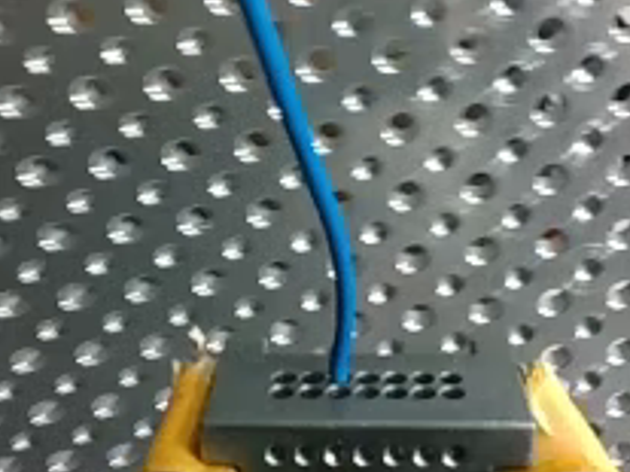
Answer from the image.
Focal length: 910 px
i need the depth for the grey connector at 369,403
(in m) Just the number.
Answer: 0.114
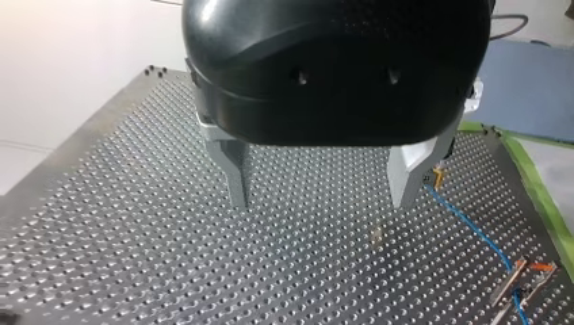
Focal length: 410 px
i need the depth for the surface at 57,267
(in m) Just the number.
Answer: 0.472
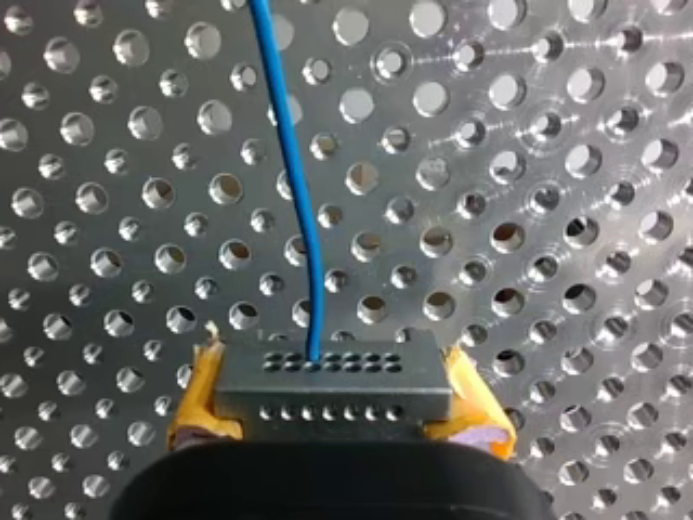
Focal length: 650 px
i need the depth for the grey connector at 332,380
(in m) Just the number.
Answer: 0.114
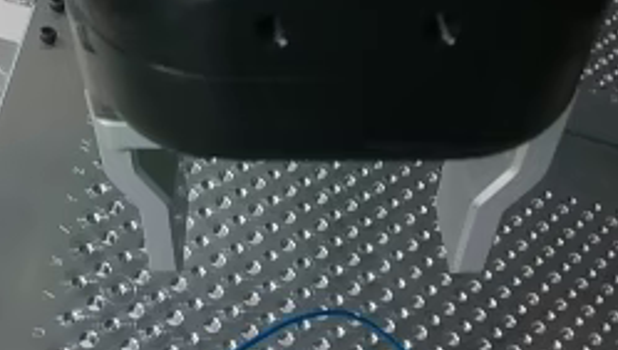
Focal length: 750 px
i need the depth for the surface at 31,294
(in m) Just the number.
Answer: 0.359
